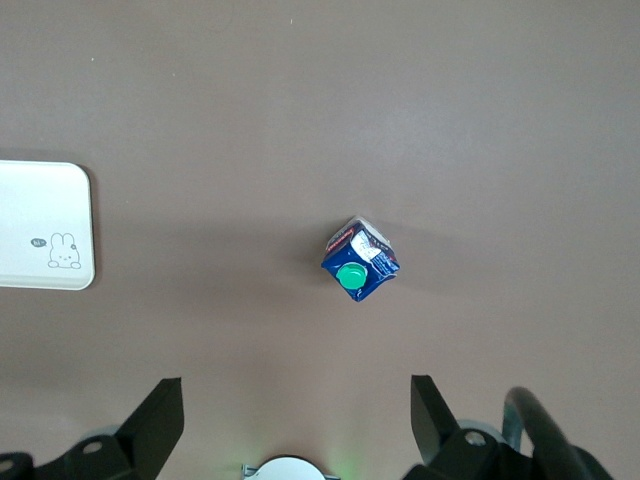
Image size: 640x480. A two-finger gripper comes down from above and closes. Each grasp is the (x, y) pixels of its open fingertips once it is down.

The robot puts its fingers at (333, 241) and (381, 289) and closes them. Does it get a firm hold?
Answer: Yes

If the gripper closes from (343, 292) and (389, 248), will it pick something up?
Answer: Yes

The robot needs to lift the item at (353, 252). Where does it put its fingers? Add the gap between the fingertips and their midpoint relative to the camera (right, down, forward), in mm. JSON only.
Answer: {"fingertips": [[334, 285], [386, 240]], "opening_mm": 87, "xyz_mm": [46, 27, 478]}

